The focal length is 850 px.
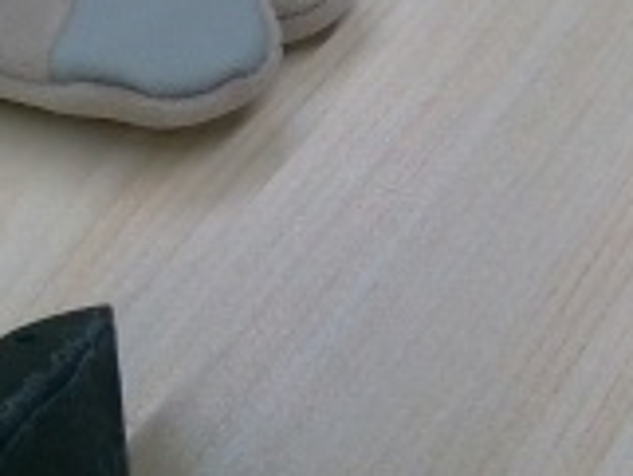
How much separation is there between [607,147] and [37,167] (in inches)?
3.34

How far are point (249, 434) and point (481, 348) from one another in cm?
3.2

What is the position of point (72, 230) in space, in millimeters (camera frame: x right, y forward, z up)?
(-34, 124, 1)

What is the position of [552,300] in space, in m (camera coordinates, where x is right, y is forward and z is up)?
(0.032, 0.113, -0.009)

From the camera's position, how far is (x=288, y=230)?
4.78 inches

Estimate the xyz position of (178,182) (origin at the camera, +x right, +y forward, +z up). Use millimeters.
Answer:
(-20, 127, 8)

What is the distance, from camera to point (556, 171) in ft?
0.409

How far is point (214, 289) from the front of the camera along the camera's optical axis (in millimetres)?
117

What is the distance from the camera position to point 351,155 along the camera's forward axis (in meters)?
0.128

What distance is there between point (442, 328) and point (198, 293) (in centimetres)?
3.3

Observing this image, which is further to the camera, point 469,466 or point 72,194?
point 72,194

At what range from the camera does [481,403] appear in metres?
0.106

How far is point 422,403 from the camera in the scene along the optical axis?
0.106 m

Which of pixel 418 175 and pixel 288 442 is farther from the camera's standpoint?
pixel 418 175

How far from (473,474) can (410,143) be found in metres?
0.051

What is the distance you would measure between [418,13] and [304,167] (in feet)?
0.119

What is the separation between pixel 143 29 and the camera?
0.119 m

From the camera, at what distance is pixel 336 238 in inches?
4.74

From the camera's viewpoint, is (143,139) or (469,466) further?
(143,139)

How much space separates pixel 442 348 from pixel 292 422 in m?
0.022

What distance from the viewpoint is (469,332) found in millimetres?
111
